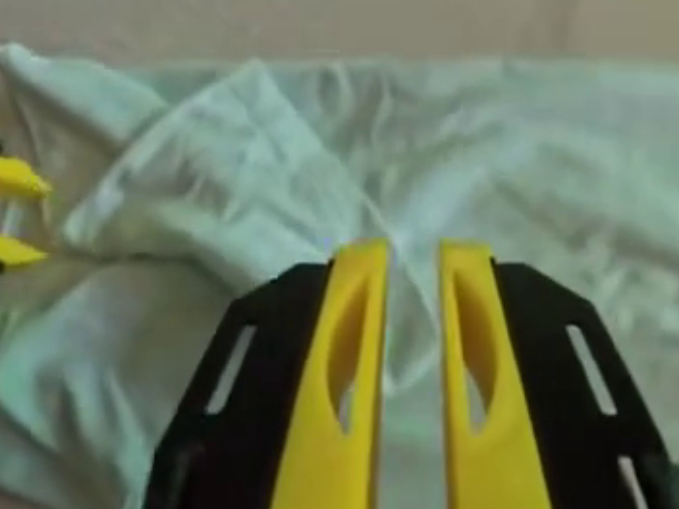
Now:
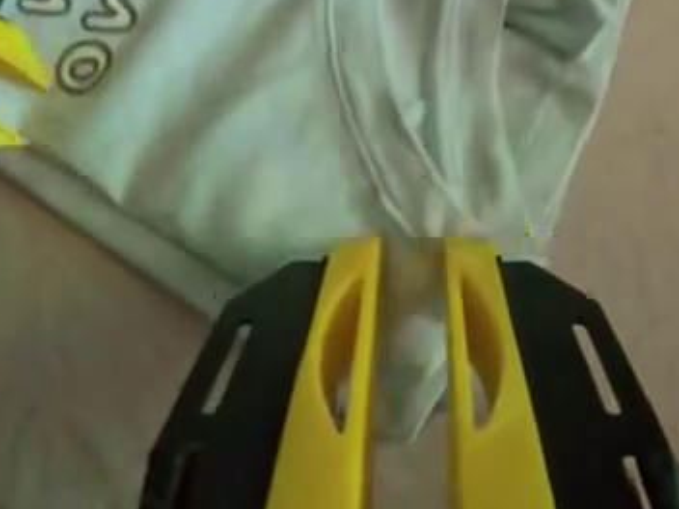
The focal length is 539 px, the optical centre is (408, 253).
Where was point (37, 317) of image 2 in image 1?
out of view
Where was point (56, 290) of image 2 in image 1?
out of view
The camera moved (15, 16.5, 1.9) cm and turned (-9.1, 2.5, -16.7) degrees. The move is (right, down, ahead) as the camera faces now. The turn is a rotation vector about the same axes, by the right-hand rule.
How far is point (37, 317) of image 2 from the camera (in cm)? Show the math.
Match in image 1: out of view, so can't triangulate
Depth by eye ~ 20.5 cm
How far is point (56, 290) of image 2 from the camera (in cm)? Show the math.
Match in image 1: out of view, so can't triangulate
Depth by eye ~ 20.7 cm
